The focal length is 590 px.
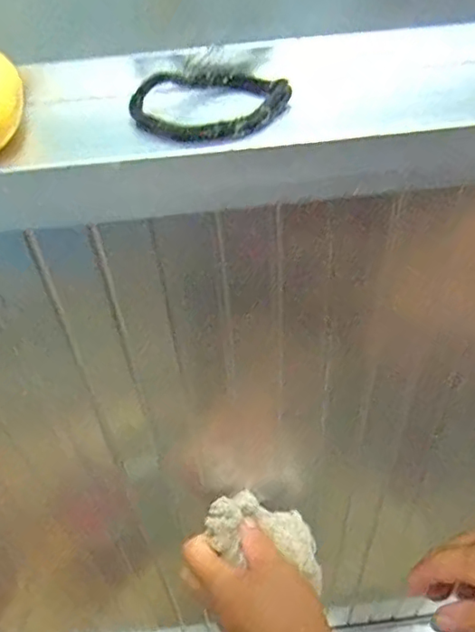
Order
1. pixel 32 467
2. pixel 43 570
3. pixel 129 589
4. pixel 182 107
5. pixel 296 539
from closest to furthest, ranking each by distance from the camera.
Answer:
pixel 182 107, pixel 296 539, pixel 32 467, pixel 43 570, pixel 129 589

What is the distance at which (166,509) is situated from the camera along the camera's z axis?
884 millimetres

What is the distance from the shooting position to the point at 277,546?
1.456 ft

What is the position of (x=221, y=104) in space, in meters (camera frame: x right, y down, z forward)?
(-0.006, -0.078, 0.219)

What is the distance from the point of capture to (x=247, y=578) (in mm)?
411

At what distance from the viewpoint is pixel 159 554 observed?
926 mm

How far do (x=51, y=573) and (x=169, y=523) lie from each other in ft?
0.60

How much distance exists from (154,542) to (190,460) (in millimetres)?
177

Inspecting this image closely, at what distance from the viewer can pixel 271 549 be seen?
428 millimetres

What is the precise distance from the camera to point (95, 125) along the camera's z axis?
21.2 centimetres

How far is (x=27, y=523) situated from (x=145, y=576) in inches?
9.19

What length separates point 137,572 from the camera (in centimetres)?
92.6

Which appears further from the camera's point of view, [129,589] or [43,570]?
[129,589]

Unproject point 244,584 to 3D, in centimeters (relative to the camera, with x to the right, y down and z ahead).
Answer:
(0.5, 18.6, 40.8)

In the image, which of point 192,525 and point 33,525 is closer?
point 33,525

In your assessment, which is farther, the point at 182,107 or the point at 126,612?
the point at 126,612

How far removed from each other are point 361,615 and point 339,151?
69.5 centimetres

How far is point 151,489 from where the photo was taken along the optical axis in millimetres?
854

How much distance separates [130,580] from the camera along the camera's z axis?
36.58 inches

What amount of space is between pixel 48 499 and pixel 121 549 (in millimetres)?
165

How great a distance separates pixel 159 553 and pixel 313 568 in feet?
1.79

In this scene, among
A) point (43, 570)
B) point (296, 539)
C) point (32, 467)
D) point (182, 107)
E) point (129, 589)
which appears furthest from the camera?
point (129, 589)

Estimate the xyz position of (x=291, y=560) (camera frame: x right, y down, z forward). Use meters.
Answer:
(0.040, 0.181, 0.435)
